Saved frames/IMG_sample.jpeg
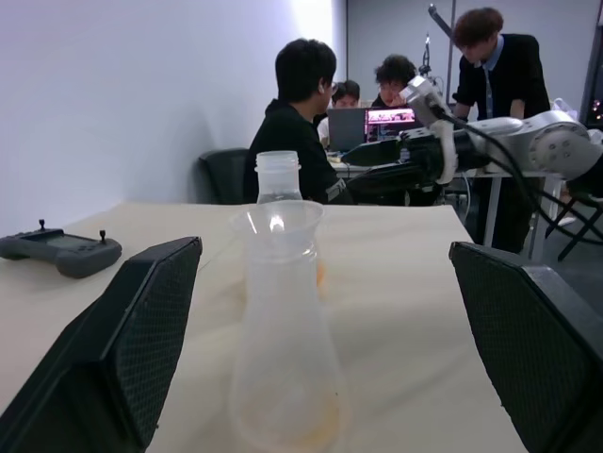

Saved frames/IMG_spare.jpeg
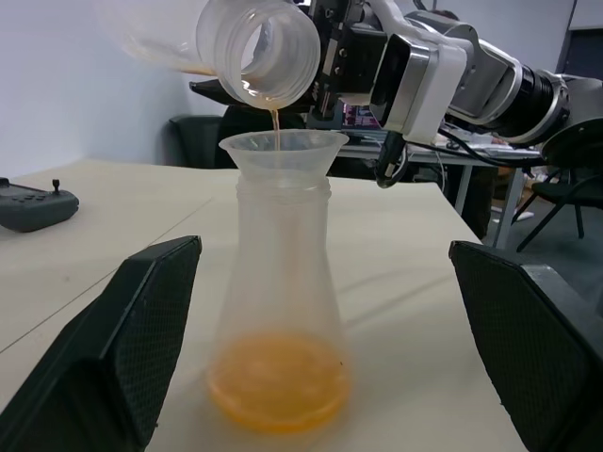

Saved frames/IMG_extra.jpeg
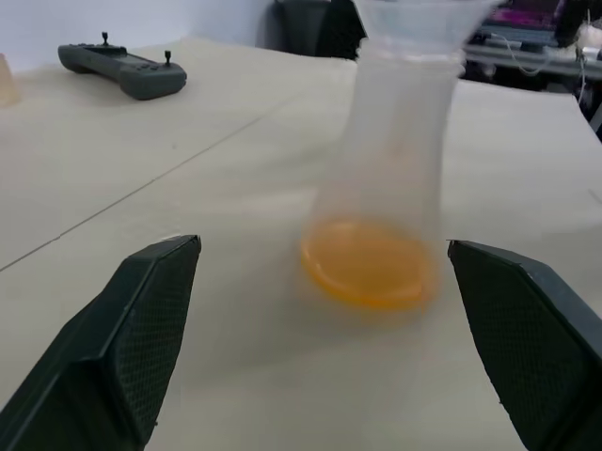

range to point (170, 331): 0.077m.
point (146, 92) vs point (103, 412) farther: Point (146, 92).
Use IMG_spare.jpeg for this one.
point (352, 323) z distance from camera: 0.277m.
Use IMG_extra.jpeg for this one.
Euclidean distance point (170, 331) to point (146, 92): 0.449m.
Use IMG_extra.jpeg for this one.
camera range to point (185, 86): 0.524m.
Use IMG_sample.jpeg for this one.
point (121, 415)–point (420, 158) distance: 0.341m.
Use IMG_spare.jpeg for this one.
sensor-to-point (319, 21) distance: 0.192m.
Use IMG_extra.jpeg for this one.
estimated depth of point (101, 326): 0.059m.
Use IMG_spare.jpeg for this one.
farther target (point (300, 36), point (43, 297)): Point (43, 297).
